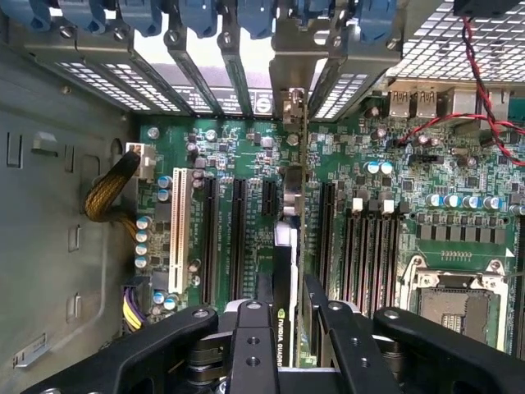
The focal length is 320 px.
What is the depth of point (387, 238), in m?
0.229
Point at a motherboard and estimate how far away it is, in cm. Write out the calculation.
Position in the image: (413, 223)
Edge pixels: (137, 208), (519, 239)
Apparent size = sqrt((519 - 137)^2 + (239 - 208)^2) = 383 px
True size: about 27.6 cm
Depth = focal length * true size / apparent size = 320 * 27.6 / 383 = 23.1 cm
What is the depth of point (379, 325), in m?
0.102
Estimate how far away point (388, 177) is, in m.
0.230
